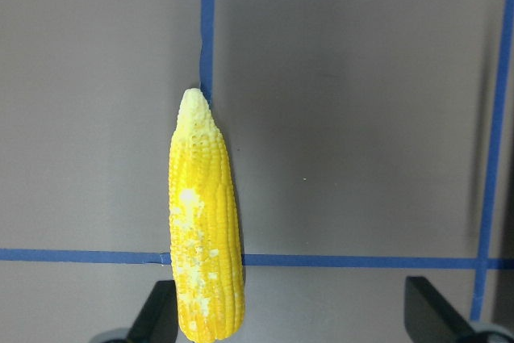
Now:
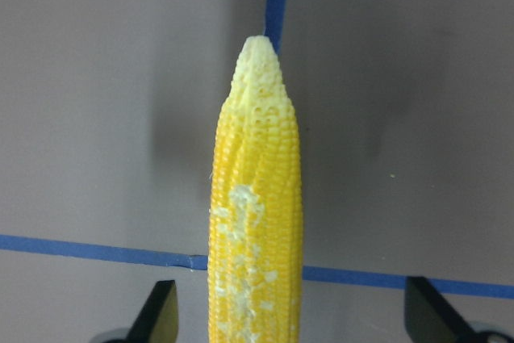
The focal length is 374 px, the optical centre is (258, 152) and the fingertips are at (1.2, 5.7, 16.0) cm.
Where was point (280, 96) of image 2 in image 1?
[210, 127]
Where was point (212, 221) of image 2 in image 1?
[170, 219]
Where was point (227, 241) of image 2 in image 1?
[180, 231]
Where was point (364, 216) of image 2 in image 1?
[288, 212]
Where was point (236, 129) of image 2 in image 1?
[180, 151]
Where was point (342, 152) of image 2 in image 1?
[265, 164]
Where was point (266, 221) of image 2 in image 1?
[206, 213]
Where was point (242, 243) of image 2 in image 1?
[191, 231]
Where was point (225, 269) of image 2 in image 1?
[181, 252]
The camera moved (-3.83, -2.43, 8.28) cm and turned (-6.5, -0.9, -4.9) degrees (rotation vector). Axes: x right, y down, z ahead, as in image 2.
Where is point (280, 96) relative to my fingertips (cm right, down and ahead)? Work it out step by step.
Match in image 1: (210, 127)
Lens distortion: small
With the camera's turn undone = (210, 127) rotated by (6.5, 0.9, 4.9) degrees = (219, 80)
Shift in x = 219 - 280 = -61 px
Pixels from centre = 219 - 258 = -39 px
Depth = (focal length · move right - pixels from centre · move ahead) / shift = (374 · (-3.83) - (-39) · 8.28) / (-61) = (-1432.42 - (-322.92)) / (-61) = -1109.5 / (-61) = 18.2 cm
Right of the camera = (x - centre x) · depth / focal length = (280 - 258) · 18.2 / 374 = 1.1 cm
Down from the camera = (y - centre y) · depth / focal length = (96 - 152) · 18.2 / 374 = -2.7 cm
Offset = (right, down, depth) - fingertips = (1.1, -2.7, 18.2) - (1.2, 5.7, 16.0) = (-0.1, -8.4, 2.2) cm
Between the fingers? no
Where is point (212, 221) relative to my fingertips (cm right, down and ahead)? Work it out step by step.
Match in image 1: (170, 219)
Lens distortion: small
With the camera's turn undone = (170, 219) rotated by (6.5, 0.9, 4.9) degrees = (174, 168)
Shift in y = 168 - 221 = -53 px
Pixels from centre = 168 - 152 = 16 px
Depth = (focal length · move down - pixels from centre · move ahead) / shift = (374 · (-2.43) - 16 · 8.28) / (-53) = (-908.82 - 132.48) / (-53) = -1041.3 / (-53) = 19.6 cm
Right of the camera = (x - centre x) · depth / focal length = (212 - 258) · 19.6 / 374 = -2.4 cm
Down from the camera = (y - centre y) · depth / focal length = (221 - 152) · 19.6 / 374 = 3.6 cm
Offset = (right, down, depth) - fingertips = (-2.4, 3.6, 19.6) - (1.2, 5.7, 16.0) = (-3.6, -2.1, 3.6) cm
Between the fingers? no
